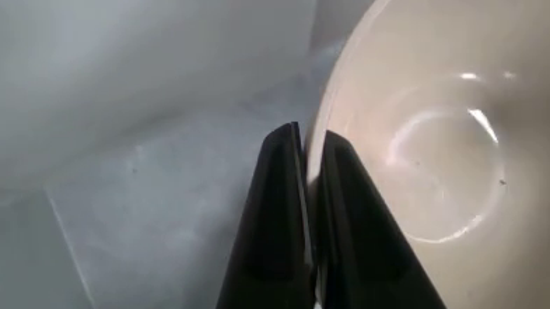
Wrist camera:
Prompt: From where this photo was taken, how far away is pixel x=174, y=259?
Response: Roughly 26.4in

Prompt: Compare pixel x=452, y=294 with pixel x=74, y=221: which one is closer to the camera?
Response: Pixel x=452, y=294

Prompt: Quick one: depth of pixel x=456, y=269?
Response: Roughly 6.4in

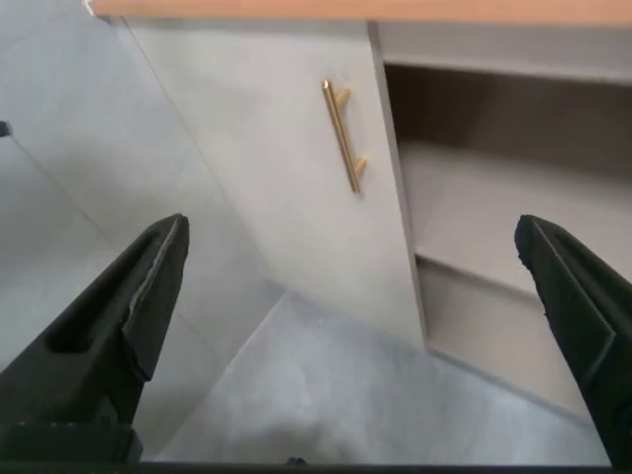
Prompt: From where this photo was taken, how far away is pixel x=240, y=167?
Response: Roughly 28.0in

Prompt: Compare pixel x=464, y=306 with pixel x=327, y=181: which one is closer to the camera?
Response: Pixel x=327, y=181

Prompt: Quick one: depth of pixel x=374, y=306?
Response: Roughly 32.6in

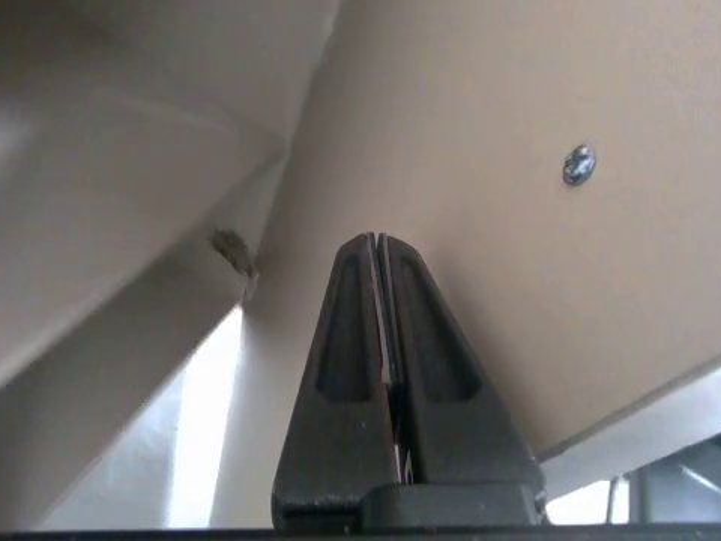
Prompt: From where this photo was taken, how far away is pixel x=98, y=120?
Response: Roughly 15.3in

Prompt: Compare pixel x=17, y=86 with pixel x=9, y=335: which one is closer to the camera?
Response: Pixel x=9, y=335

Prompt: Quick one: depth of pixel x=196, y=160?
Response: Roughly 16.4in

